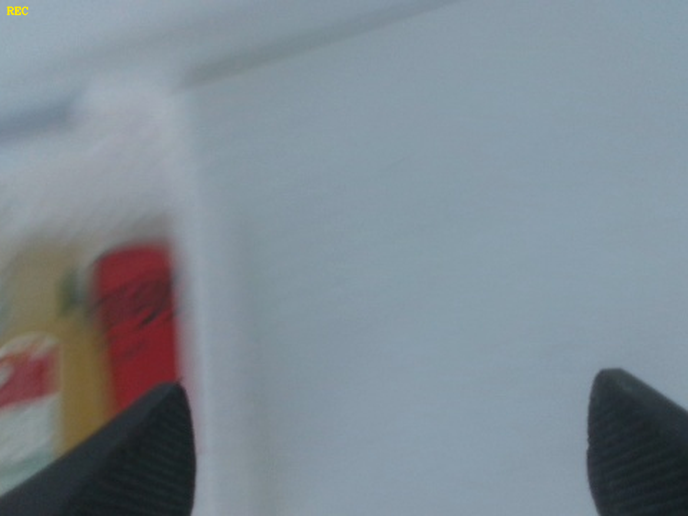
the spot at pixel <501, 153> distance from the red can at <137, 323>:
0.270 meters
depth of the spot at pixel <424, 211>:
0.454 meters
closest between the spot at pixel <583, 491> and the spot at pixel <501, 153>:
the spot at pixel <583, 491>
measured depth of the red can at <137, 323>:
0.411 meters
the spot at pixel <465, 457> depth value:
0.403 meters
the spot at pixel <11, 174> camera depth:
0.392 meters
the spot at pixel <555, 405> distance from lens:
0.404 meters
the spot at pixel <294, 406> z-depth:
0.426 meters
